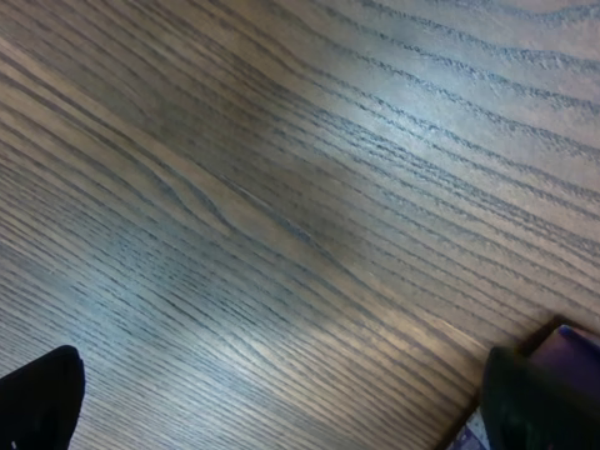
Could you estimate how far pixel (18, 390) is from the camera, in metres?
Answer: approx. 0.070 metres
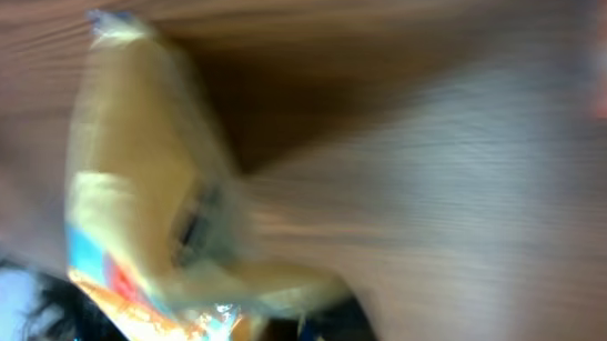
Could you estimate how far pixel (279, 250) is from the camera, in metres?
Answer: approx. 0.268 metres
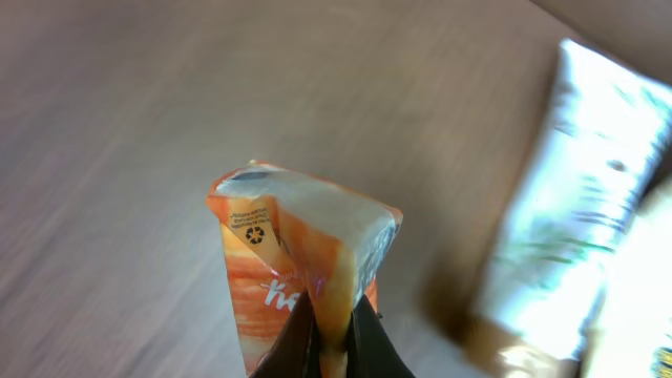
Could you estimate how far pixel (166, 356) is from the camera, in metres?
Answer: approx. 0.200 metres
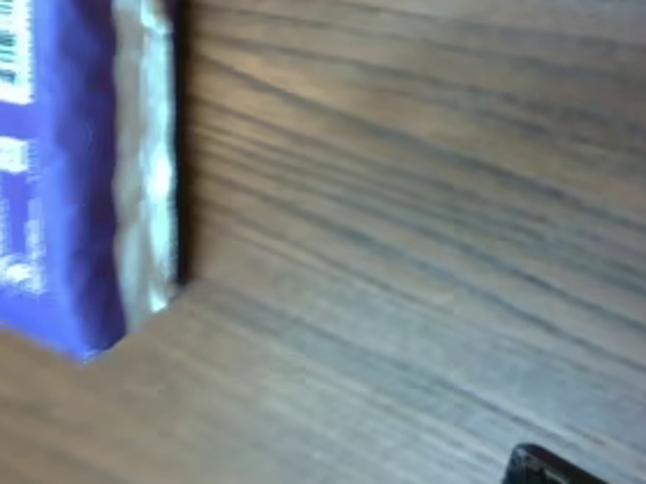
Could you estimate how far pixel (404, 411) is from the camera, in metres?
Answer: approx. 0.227 metres
